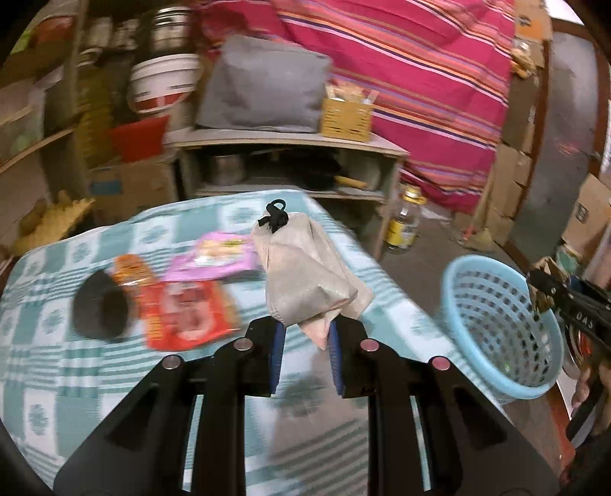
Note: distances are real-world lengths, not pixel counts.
The direct distance between point [149, 353] and point [379, 329] works out to 24.1 cm.
The vector from point [159, 357] to point [438, 302] has a length of 104.9 cm.
The Euclidean distance from point [499, 289] to point [395, 153] measures 54.8 cm.
Of point [438, 302] and point [149, 353], the camera is farther from point [438, 302].
The scene depth at point [159, 357] is 17.9 cm.
The estimated depth of point [499, 289] from the camera is 31.2 cm.
Checking point [350, 414] against point [395, 153], the farther from the camera turns out to be point [395, 153].
Along the camera's viewing axis, point [379, 329] is 22.7 cm out.
